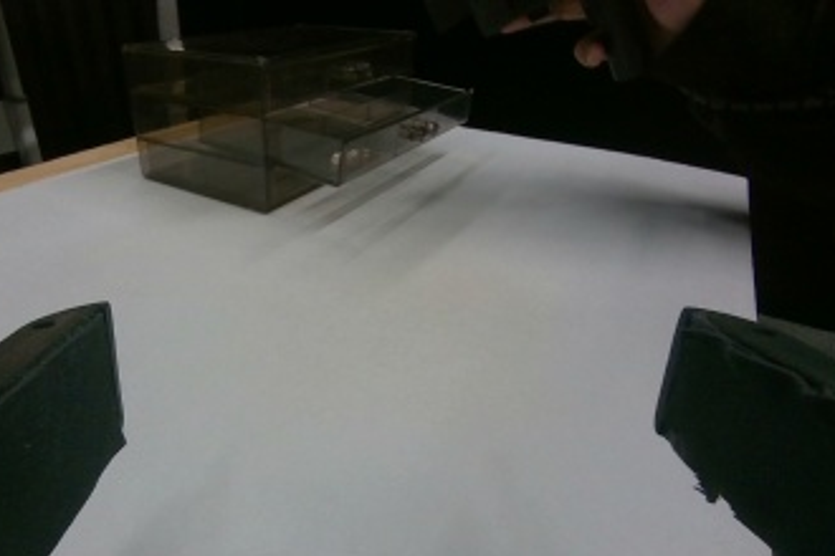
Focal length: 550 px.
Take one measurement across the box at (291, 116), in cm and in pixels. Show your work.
True size ≈ 27.8 cm
Opposite edges: (138, 134), (470, 97)
Size in the image = √((470 − 138)² + (134 − 97)²) = 334 px
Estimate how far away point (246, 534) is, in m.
0.18
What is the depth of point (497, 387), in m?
0.24
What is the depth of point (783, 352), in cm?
7.2
